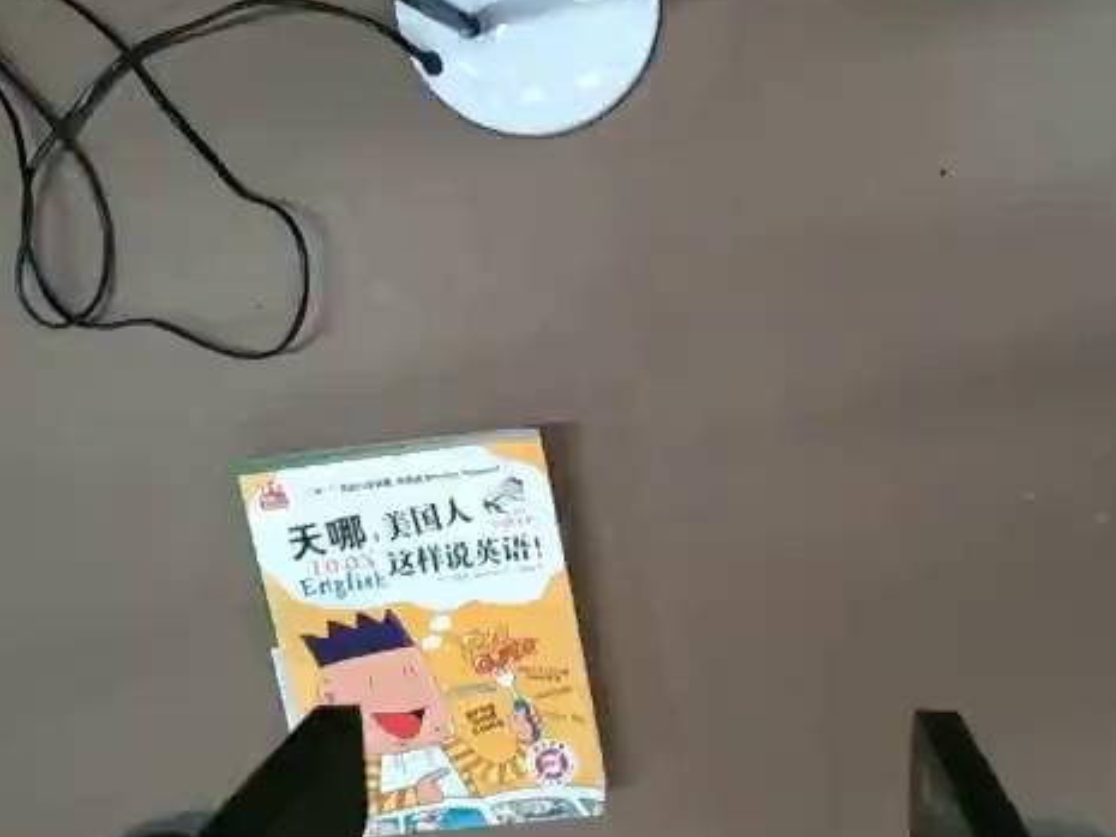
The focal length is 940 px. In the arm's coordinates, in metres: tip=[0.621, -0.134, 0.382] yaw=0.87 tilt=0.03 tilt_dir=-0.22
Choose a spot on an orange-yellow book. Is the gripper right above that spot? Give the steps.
Orange-yellow book: pixel (426, 636)
Spot straight below the gripper: (681, 405)
Error right in the picture ~ -0.150 m
Error up in the picture ~ -0.133 m
Picture right, in the arm's axes = (cos(yaw), sin(yaw)) = (cos(0.87), sin(0.87)) = (0.645, 0.764)
Picture up, in the arm's axes = (-sin(yaw), cos(yaw)) = (-0.764, 0.645)
Move = error right * picture right + error up * picture up = -0.150 * (0.645, 0.764) + (-0.133) * (-0.764, 0.645) = (0.005, -0.200) m
New position = tip + move = (0.621, -0.134) + (0.005, -0.200) = (0.626, -0.334) m
Length of the move = sqrt(0.005**2 + (-0.200)**2) = 0.200 m
Lined up (within 0.02 m)? 0.200 >= 0.02, so no
